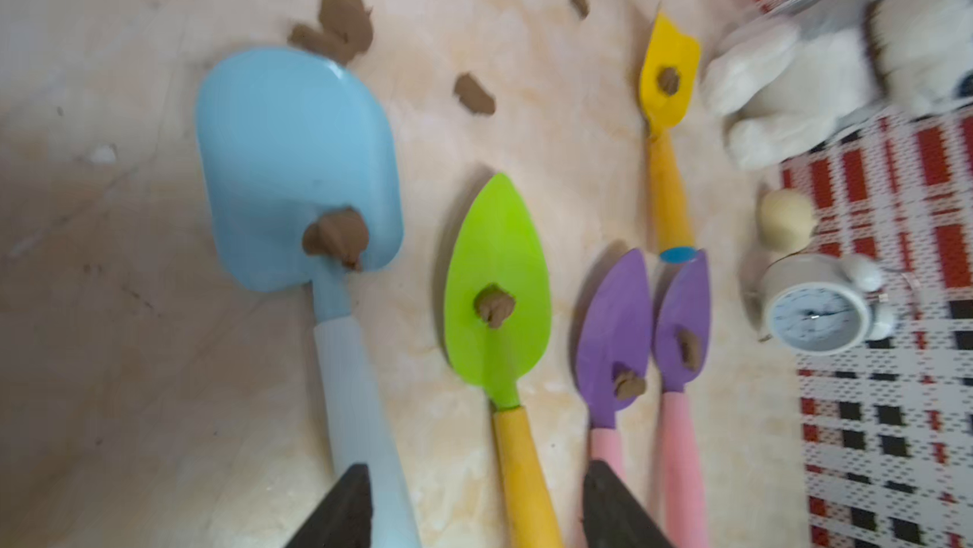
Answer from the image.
Along where the gripper points, the separation between its tips and the green trowel at [498, 282] is 12.0 cm.
To line the gripper up with the purple hand trowel at [617, 330], it needs to move 9.3 cm to the right.
To be level with the purple hand trowel at [617, 330], the gripper must still advance 14.6 cm.
For the arm to point straight at the husky plush at [915, 47], its up/down shift in the gripper's own frame is 9.2 cm up.
